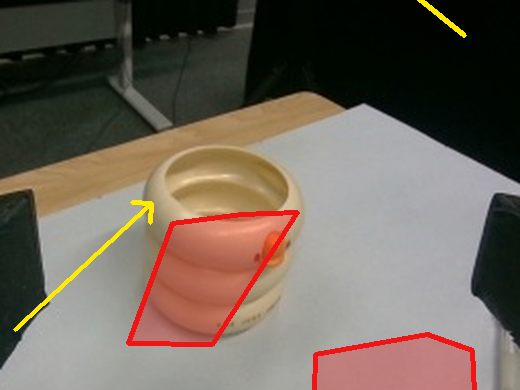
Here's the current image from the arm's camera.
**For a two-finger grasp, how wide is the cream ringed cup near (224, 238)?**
9.3 cm

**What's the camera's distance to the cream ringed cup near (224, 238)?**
24.8 cm

